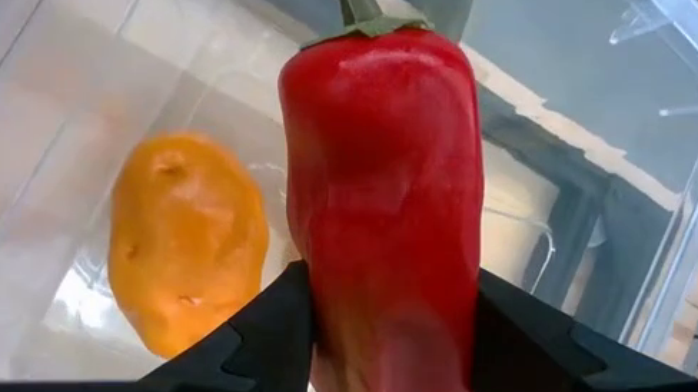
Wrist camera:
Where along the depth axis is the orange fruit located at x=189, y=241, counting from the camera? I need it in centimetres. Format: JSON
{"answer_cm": 17.9}
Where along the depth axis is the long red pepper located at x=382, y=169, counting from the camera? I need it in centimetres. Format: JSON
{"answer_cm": 8.1}
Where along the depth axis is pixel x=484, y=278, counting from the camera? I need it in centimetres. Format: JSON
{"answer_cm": 9.4}
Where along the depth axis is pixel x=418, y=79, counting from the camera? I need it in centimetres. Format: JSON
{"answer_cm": 7.8}
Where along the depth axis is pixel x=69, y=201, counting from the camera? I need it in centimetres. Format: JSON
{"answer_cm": 21.3}
